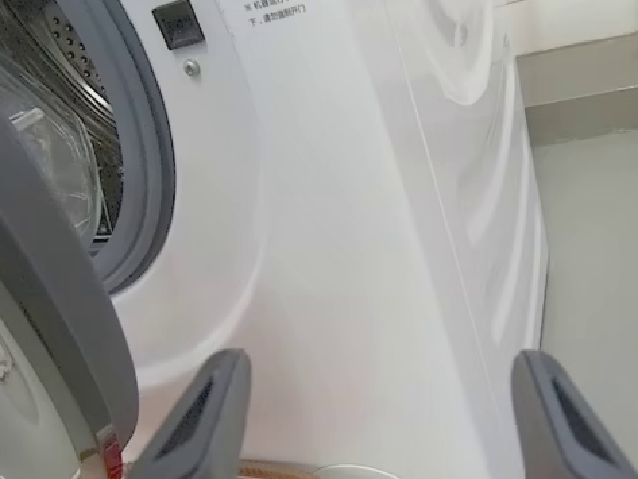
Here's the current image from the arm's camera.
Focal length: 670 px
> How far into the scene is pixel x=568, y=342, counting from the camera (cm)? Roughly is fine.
77 cm.
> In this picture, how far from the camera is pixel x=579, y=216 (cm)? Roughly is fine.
99 cm.
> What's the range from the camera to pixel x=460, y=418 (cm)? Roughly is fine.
46 cm.
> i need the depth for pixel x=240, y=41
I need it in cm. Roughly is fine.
35 cm.
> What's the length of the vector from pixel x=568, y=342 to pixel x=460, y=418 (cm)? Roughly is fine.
37 cm.
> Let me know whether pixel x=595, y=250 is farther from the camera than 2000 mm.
No.
